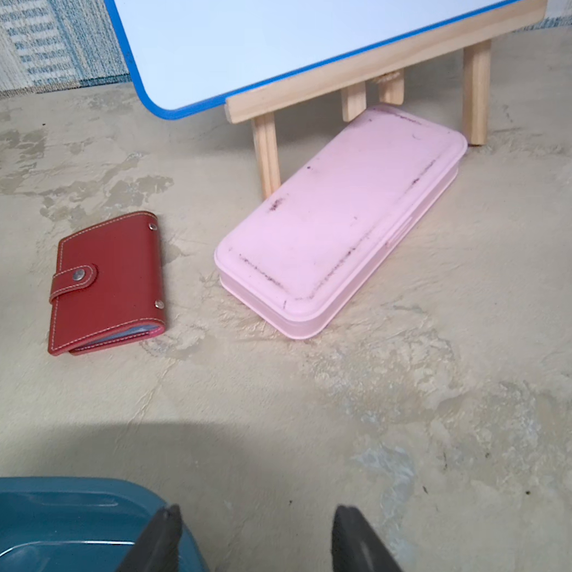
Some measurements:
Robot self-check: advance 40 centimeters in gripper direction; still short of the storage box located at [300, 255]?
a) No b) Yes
a
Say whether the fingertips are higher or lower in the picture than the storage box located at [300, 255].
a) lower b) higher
a
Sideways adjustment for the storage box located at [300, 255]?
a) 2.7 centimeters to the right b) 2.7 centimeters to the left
a
